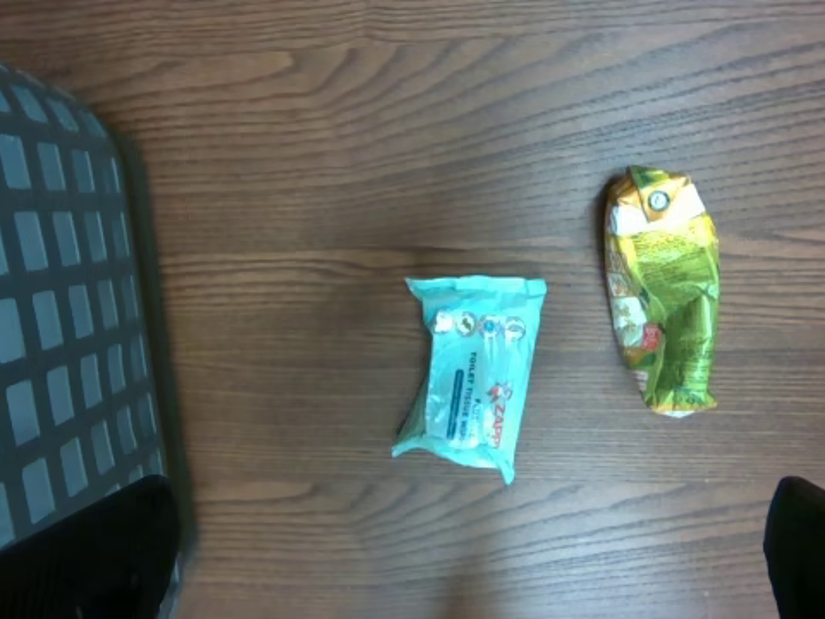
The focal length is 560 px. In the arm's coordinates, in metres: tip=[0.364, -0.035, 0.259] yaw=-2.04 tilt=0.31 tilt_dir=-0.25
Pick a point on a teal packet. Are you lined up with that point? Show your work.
Teal packet: at (482, 310)
Going straight down, the gripper lands at: (489, 304)
Gap right in the image ≈ -0.005 m
Gap up in the image ≈ -0.004 m
Image right, in the arm's axes = (cos(yaw), sin(yaw)) = (cos(-2.04), sin(-2.04)) = (-0.452, -0.892)
Image up, in the arm's axes = (-sin(yaw), cos(yaw)) = (0.892, -0.452)
Move = gap right * image right + gap up * image up = -0.005 * (-0.452, -0.892) + (-0.004) * (0.892, -0.452) = (-0.001, 0.006) m
Goal = tip + move = (0.364, -0.035) + (-0.001, 0.006) = (0.363, -0.029) m
Length of the move = sqrt((-0.001)^2 + 0.006^2) = 0.006 m
Lined up (within 0.02 m)? 0.006 < 0.02, so yes
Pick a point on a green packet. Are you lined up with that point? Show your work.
Green packet: at (660, 232)
Going straight down, the gripper lands at: (489, 304)
Gap right in the image ≈ 0.089 m
Gap up in the image ≈ 0.045 m
Image right, in the arm's axes = (cos(yaw), sin(yaw)) = (cos(-2.04), sin(-2.04)) = (-0.452, -0.892)
Image up, in the arm's axes = (-sin(yaw), cos(yaw)) = (0.892, -0.452)
Move = gap right * image right + gap up * image up = 0.089 * (-0.452, -0.892) + 0.045 * (0.892, -0.452) = (0.000, -0.100) m
Goal = tip + move = (0.364, -0.035) + (0.000, -0.100) = (0.364, -0.135) m
Length of the move = sqrt(0.000^2 + (-0.100)^2) = 0.100 m
Lined up (within 0.02 m)? 0.100 >= 0.02, so no
